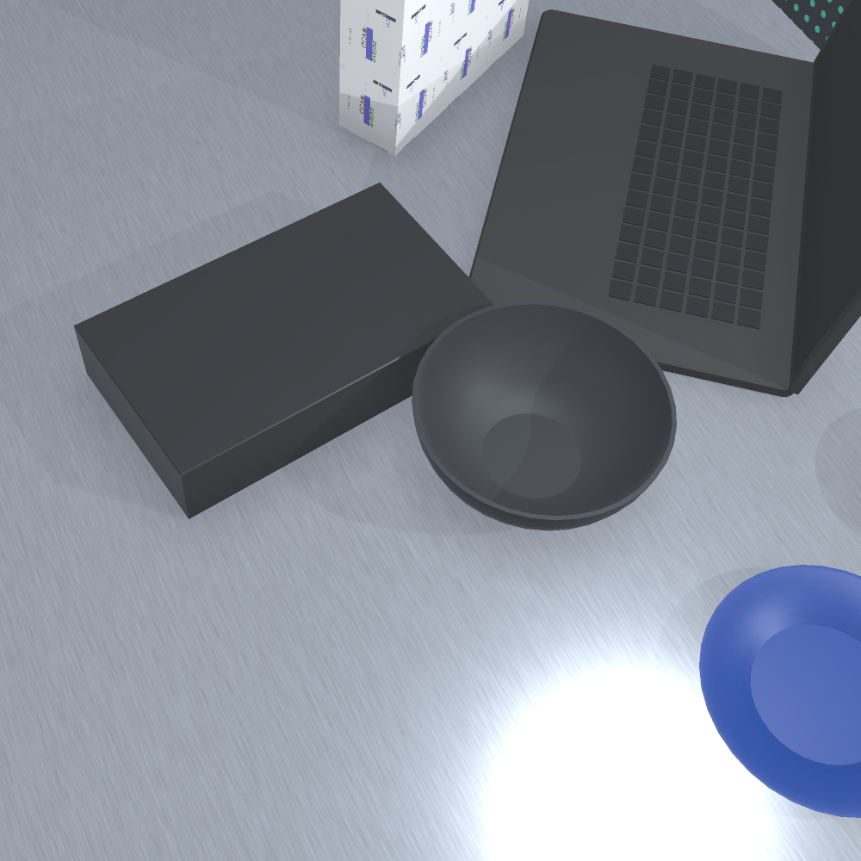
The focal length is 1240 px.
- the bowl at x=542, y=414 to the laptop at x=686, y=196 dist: 0.238 m
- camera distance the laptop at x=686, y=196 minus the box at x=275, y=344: 0.159 m
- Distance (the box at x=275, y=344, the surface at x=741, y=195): 0.402 m
